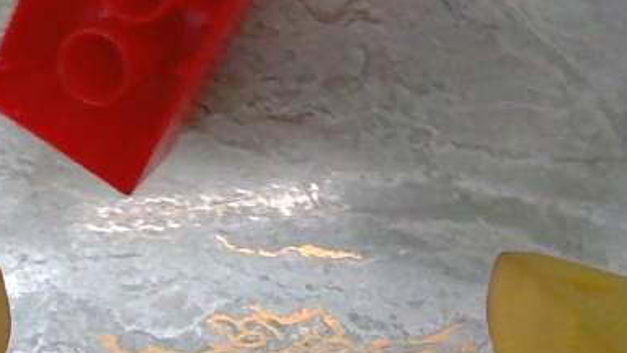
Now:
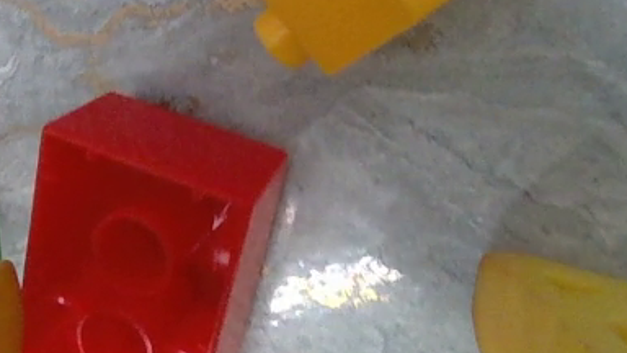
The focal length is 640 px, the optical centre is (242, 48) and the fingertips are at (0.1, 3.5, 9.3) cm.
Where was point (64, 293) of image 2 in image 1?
out of view
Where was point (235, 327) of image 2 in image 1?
[244, 4]
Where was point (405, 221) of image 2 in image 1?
out of view
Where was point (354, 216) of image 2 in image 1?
out of view
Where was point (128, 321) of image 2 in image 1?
out of view
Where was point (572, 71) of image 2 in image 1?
out of view
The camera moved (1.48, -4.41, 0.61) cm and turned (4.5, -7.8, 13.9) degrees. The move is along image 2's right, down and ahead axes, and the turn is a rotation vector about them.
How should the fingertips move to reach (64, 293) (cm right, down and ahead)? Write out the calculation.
Match in image 1: out of view, so can't triangulate
Depth by eye ≈ 9.7 cm
Right of the camera = (x - centre x) · depth / focal length = (64 - 242) · 9.7 / 640 = -2.7 cm
Down from the camera = (y - centre y) · depth / focal length = (293 - 48) · 9.7 / 640 = 3.7 cm
Offset = (right, down, depth) - fingertips = (-2.7, 3.7, 9.7) - (0.1, 3.5, 9.3) = (-2.8, 0.2, 0.4) cm
Between the fingers? maybe
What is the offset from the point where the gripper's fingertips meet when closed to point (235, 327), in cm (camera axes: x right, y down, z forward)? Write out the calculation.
Match in image 1: (244, 4)
Lens distortion: small
With the camera's turn undone = (244, 4) rotated by (-4.5, 7.8, -13.9) degrees = (326, 44)
Parallax in y = 44 - 327 = -283 px
Pixels from centre = 44 - 48 = -4 px
Depth = (focal length · move down - pixels from centre · move ahead) / parallax = (640 · (-4.41) - (-4) · 0.61) / (-283) = (-2822.4 - (-2.44)) / (-283) = -2819.96 / (-283) = 10.0 cm
Right of the camera = (x - centre x) · depth / focal length = (235 - 242) · 10.0 / 640 = -0.1 cm
Down from the camera = (y - centre y) · depth / focal length = (327 - 48) · 10.0 / 640 = 4.4 cm
Offset = (right, down, depth) - fingertips = (-0.1, 4.4, 10.0) - (0.1, 3.5, 9.3) = (-0.2, 0.9, 0.7) cm
Between the fingers? maybe
